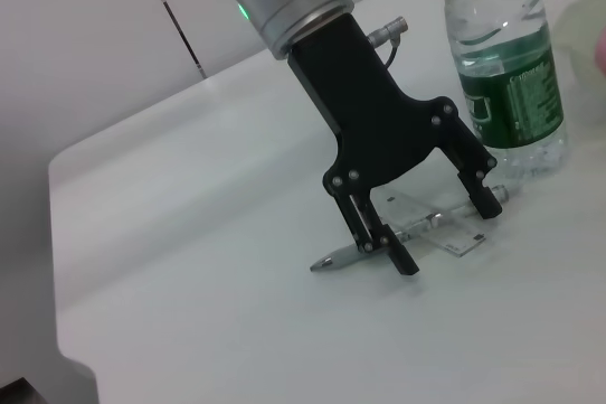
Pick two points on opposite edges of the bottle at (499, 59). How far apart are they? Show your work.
Actual size ≈ 5.7 cm
Opposite edges: (457, 69), (551, 49)
Apparent size = √((551 - 457)² + (69 - 49)²) = 96 px
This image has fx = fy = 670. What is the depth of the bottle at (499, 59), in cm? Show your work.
Distance from the camera = focal length × actual size / apparent size = 670 × 5.7 / 96 = 39.8 cm
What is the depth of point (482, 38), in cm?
39.9
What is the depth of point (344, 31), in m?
0.357
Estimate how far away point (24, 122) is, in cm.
77.5
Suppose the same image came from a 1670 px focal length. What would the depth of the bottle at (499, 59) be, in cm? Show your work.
Distance from the camera = focal length × actual size / apparent size = 1670 × 5.7 / 96 = 99.2 cm
